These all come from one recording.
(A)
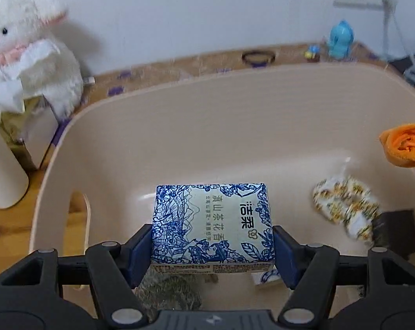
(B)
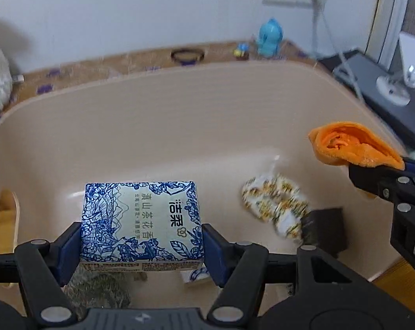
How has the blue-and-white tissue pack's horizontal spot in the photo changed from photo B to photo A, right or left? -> right
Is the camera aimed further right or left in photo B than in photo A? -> right
